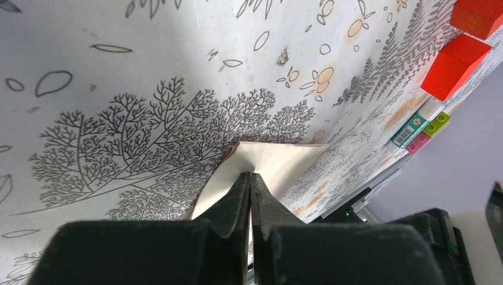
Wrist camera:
<question>Estimate the camera's range to the glue stick. Round it.</question>
<answer>Estimated at 0.31 m.</answer>
<question>Which way should the end effector shift to line up with the glue stick, left or right?</question>
<answer>The glue stick? right.</answer>
